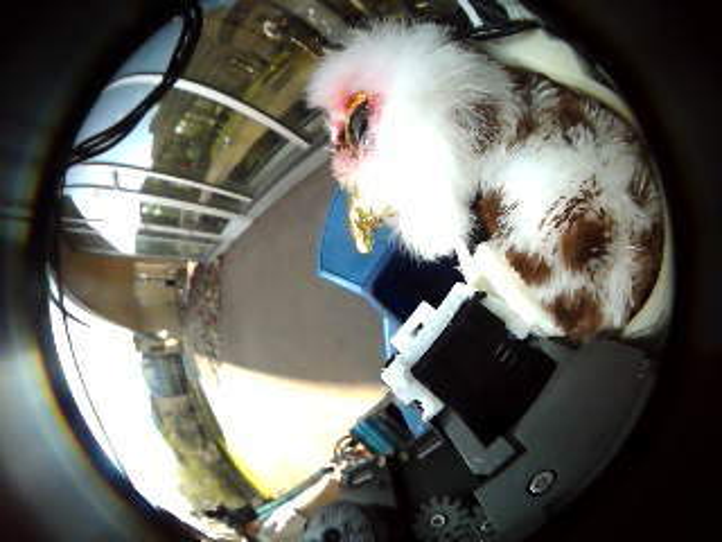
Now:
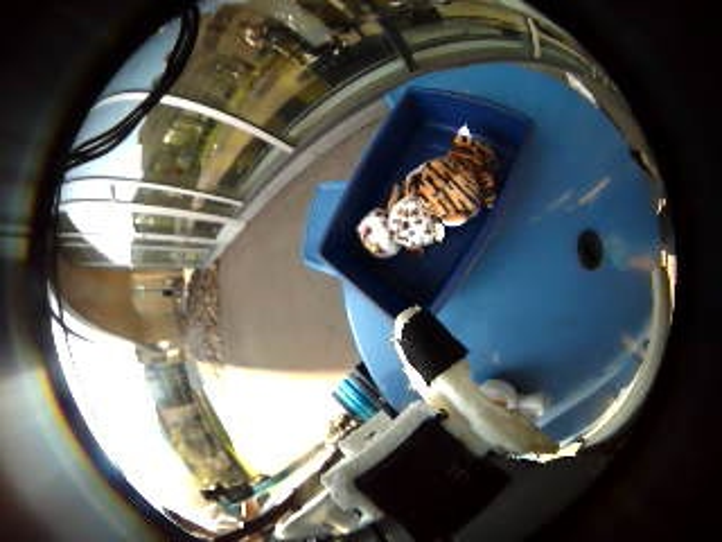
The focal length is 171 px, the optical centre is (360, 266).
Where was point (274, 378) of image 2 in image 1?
[273, 382]
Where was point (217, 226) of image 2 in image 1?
[223, 222]
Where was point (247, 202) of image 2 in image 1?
[256, 198]
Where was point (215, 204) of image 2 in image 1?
[222, 198]
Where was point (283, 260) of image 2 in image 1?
[290, 262]
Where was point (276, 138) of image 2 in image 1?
[292, 133]
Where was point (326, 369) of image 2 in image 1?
[331, 381]
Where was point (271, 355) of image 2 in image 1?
[272, 359]
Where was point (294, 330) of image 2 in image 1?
[298, 337]
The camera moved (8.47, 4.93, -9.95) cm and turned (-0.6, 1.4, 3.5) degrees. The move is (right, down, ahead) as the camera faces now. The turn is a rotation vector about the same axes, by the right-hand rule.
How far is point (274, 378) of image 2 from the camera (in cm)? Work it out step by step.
In image 1: (273, 382)
Lens distortion: too large to triangulate
Depth by eye ≈ 188.7 cm
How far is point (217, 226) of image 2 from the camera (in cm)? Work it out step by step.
In image 1: (223, 222)
Lens distortion: too large to triangulate
Depth by eye ≈ 232.3 cm
